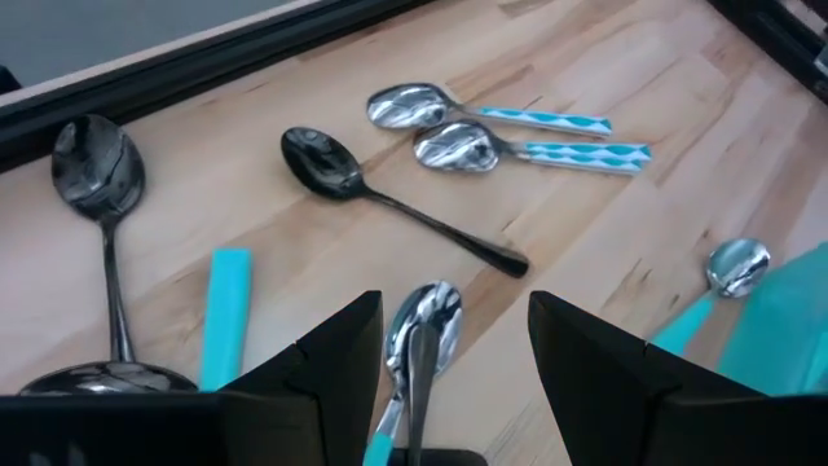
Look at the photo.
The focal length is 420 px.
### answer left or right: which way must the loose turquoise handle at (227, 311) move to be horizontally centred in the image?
Right.

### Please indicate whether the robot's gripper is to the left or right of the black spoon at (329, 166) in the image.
Right.

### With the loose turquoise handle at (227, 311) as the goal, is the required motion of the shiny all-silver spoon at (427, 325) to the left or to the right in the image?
Left.

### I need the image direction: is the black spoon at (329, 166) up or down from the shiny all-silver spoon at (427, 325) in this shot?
Up.

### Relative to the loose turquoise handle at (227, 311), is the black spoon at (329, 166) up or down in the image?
Up.

